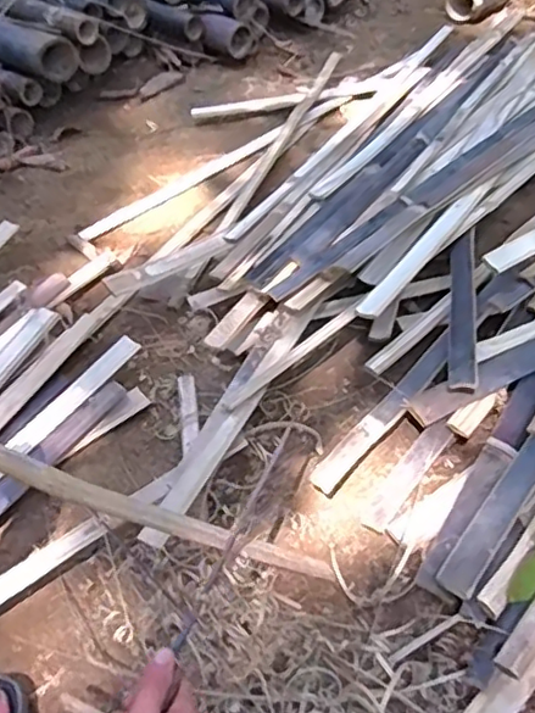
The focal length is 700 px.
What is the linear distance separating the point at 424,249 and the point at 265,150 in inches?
19.26

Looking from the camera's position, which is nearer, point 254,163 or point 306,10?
point 254,163

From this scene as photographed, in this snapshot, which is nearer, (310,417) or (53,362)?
(310,417)

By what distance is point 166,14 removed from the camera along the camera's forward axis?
1.558 m

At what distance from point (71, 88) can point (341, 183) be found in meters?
0.778

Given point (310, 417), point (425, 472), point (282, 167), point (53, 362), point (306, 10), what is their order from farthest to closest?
point (306, 10) > point (282, 167) > point (53, 362) > point (310, 417) > point (425, 472)

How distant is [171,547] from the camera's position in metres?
0.782

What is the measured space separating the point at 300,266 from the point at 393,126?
44.4 centimetres

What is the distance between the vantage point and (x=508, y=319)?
3.013 ft

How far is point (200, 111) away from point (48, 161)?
330 millimetres

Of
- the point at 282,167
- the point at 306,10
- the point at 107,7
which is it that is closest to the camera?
the point at 282,167

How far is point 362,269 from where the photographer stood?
96.4cm

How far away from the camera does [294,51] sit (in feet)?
5.299

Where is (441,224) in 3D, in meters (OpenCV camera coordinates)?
(0.254, -0.192, 1.010)

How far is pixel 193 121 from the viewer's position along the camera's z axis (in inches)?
56.98

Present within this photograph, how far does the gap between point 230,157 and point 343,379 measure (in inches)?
24.11

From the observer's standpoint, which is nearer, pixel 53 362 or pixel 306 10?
pixel 53 362

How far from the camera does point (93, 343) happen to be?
1.052 meters

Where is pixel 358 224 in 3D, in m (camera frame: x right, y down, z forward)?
(0.135, -0.194, 1.023)

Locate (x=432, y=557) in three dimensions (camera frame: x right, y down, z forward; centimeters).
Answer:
(16.5, 20.1, 70.6)

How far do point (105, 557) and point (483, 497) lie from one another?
0.424 meters

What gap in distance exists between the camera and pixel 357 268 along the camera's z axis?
37.46 inches

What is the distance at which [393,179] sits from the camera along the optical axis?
1.113 meters
